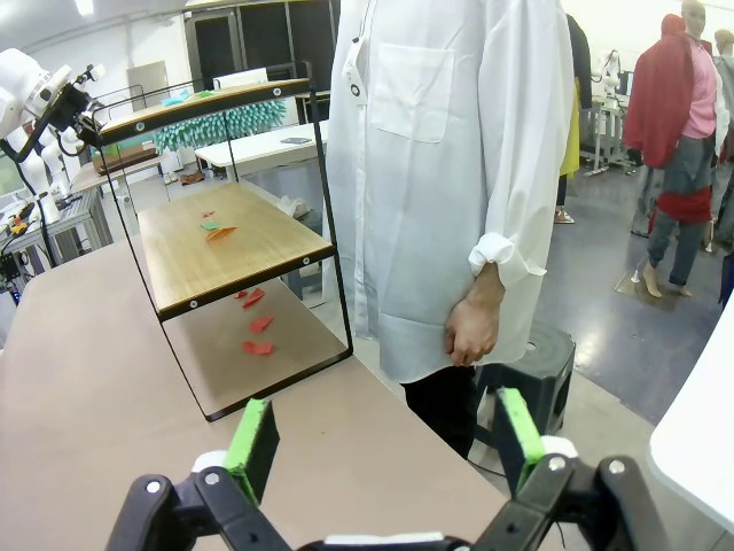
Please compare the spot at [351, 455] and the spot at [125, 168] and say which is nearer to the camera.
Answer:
The spot at [351, 455].
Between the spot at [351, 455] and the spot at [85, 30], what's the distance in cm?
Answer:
649 centimetres.
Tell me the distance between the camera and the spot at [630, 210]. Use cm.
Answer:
294 centimetres.
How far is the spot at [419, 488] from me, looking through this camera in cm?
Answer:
36 centimetres.
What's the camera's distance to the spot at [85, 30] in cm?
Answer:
396 centimetres.
